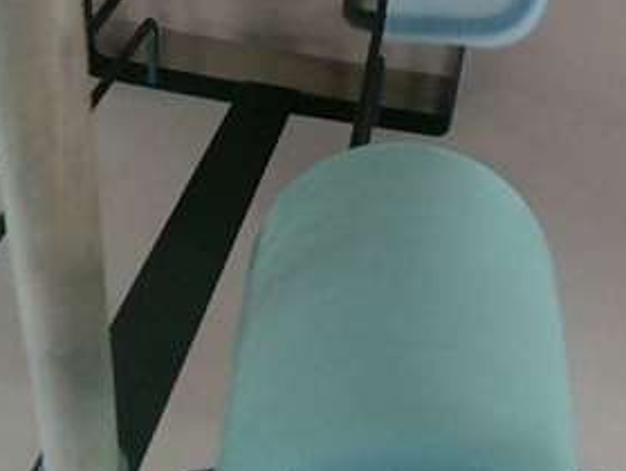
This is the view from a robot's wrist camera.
Depth of the mint green cup seen at 389,436 from the viewer?
Roughly 11.9cm.
In this image, is pixel 144,10 over 10cm away from the camera?
Yes.
how far the mint green cup seen at 389,436 from pixel 144,10
Roughly 23.0cm.
